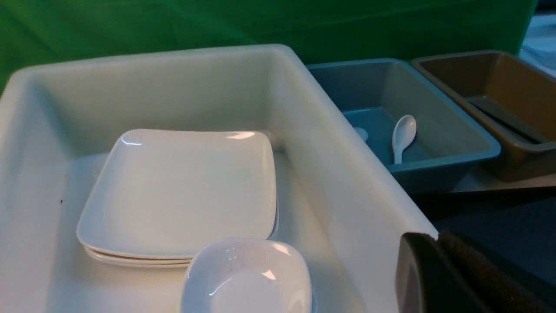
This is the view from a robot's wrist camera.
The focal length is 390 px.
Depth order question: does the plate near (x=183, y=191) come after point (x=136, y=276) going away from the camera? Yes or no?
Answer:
Yes.
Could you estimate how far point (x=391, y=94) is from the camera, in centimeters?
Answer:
Approximately 73.4 cm.
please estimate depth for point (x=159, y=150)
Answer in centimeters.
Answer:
Approximately 61.1 cm.
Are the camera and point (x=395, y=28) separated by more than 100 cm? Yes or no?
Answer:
No.
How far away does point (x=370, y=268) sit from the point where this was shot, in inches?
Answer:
Approximately 16.6 in.
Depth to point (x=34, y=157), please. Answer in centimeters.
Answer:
Approximately 49.8 cm.
